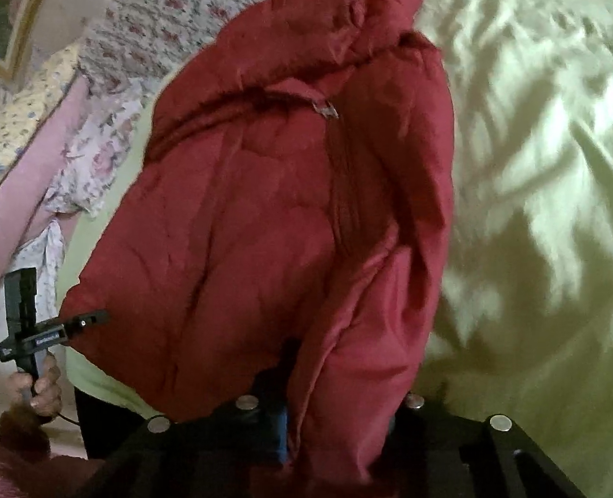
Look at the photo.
farther item, point (x=274, y=428) vs point (x=130, y=59) - Point (x=130, y=59).
measured depth of point (x=527, y=104) - 13.1 cm.
camera range to point (x=414, y=26) - 25.8 cm.
point (x=487, y=127) depth - 14.2 cm.
point (x=270, y=154) observed depth - 22.2 cm.
depth reading for point (x=423, y=89) - 13.9 cm.
